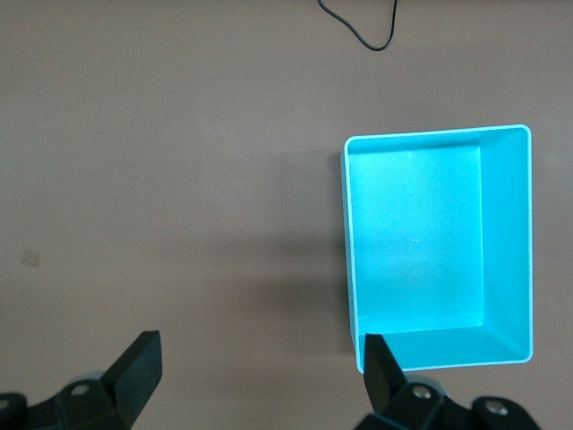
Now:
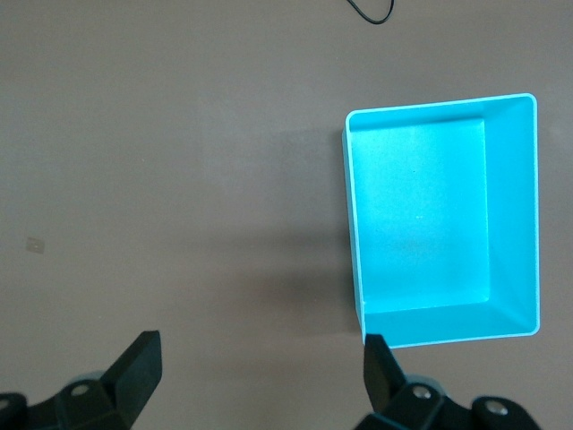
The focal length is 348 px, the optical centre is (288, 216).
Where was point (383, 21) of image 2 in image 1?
[383, 49]
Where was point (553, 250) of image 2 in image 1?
[547, 276]
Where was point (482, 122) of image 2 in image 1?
[478, 149]
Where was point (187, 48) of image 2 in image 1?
[190, 68]
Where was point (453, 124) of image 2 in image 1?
[450, 149]
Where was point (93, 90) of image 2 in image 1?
[96, 107]
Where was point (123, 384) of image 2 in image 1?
on the gripper
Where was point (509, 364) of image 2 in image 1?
[503, 389]
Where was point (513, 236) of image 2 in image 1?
[507, 263]
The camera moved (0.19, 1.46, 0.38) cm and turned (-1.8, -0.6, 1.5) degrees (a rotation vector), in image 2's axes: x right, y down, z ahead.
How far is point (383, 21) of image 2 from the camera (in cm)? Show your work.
In image 1: (383, 49)
Lens distortion: small
Without the rotation = (383, 49) rotated by (1.8, 0.6, -1.5) degrees = (384, 32)
Shift in y = 32 - 21 = 11 px
Pixels from centre = 32 - 216 = -184 px
Depth = (focal length · move down - pixels from centre · move ahead) / shift = (348 · 1.46 - (-184) · 0.38) / 11 = (508.08 - (-69.92)) / 11 = 578 / 11 = 52.5 cm
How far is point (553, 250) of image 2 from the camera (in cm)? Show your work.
In image 1: (547, 276)
Lens distortion: small
Without the rotation = (547, 276) rotated by (1.8, 0.6, -1.5) degrees = (553, 258)
Shift in y = 258 - 250 = 8 px, too small to triangulate
Depth by eye ≈ 55.1 cm
